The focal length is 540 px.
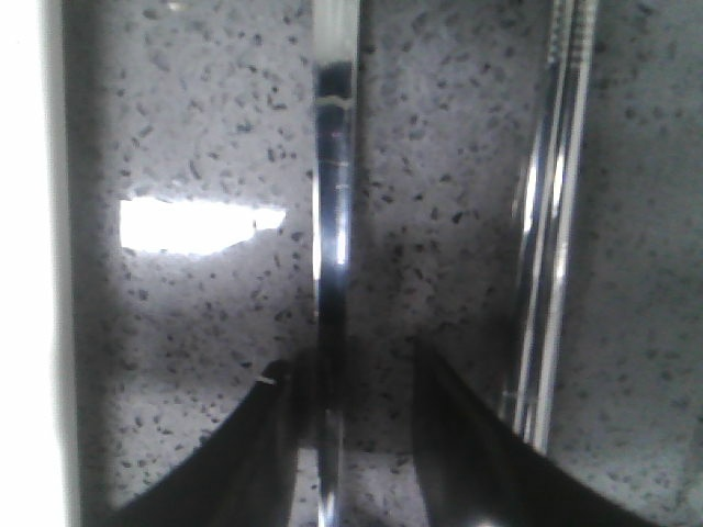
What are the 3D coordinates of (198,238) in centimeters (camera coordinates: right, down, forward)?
(-3.2, -0.3, 11.6)

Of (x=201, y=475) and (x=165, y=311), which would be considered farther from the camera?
(x=165, y=311)

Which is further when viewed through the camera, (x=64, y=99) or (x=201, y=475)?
(x=64, y=99)

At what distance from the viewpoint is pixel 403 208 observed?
115mm

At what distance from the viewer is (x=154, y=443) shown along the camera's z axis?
0.425 feet

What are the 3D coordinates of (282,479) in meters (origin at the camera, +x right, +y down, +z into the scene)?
(-0.011, 0.039, 0.093)

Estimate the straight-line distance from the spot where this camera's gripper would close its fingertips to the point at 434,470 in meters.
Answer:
0.025

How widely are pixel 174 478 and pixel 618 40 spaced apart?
10.9 cm

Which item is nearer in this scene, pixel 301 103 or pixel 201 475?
pixel 201 475

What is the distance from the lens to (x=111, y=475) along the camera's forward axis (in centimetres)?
13.1

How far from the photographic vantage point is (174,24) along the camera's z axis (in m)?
0.105

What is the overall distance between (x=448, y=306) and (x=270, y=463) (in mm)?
55

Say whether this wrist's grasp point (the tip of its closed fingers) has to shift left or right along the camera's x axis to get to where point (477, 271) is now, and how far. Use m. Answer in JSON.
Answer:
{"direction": "right", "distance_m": 0.025}

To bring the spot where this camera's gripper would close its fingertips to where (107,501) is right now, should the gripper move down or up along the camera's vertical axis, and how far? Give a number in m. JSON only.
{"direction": "down", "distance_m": 0.029}

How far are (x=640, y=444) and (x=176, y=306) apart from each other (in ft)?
0.374

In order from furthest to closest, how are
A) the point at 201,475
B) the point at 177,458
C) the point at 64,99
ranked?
the point at 177,458, the point at 64,99, the point at 201,475

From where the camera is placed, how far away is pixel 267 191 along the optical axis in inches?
4.48

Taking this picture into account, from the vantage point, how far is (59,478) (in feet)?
0.412

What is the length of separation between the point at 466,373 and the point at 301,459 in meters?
0.045

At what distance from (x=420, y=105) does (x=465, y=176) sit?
0.017 meters

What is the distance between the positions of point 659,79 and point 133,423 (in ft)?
0.446

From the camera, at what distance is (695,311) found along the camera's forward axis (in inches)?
4.78

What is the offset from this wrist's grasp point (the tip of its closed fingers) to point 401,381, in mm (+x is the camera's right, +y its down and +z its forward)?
(9, -1, 9)

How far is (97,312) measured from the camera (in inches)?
4.72

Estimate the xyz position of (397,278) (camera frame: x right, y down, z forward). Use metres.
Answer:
(0.011, 0.006, 0.119)

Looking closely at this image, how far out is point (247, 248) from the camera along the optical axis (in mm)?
117

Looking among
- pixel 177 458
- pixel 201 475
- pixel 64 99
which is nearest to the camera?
pixel 201 475
